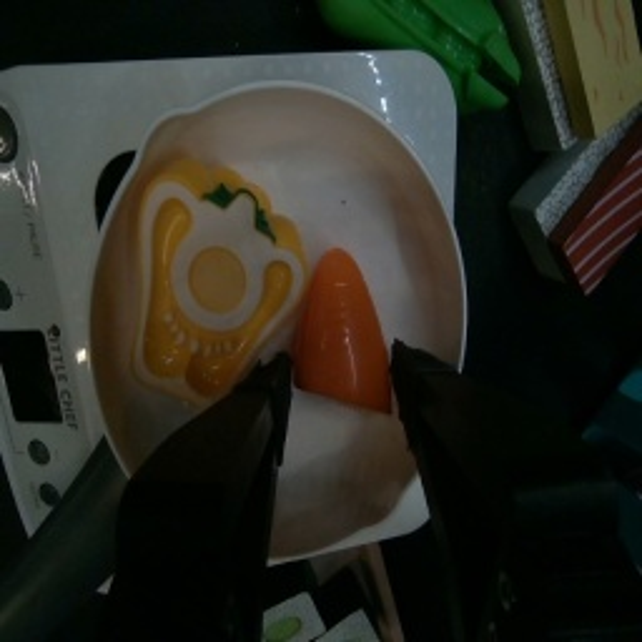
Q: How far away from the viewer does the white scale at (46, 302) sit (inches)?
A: 5.6 in
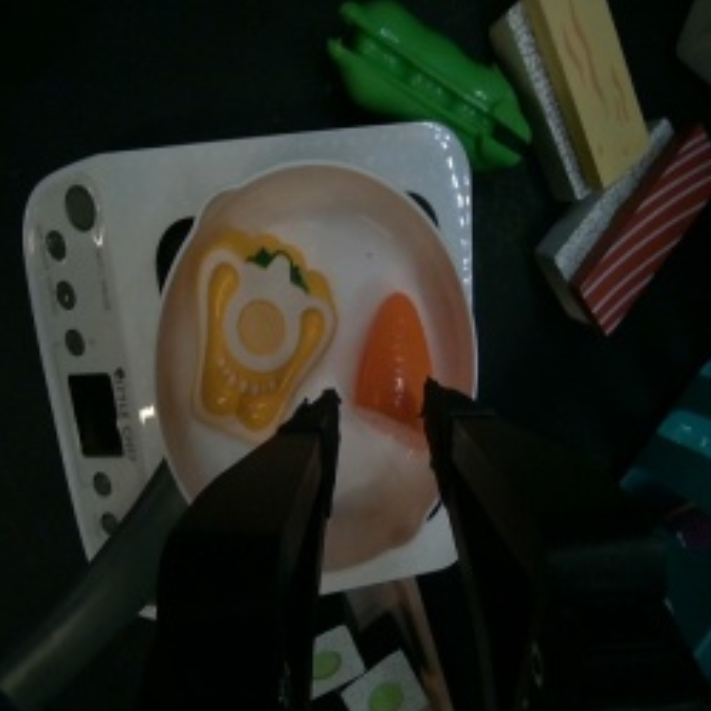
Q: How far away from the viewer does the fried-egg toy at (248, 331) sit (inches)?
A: 6.5 in
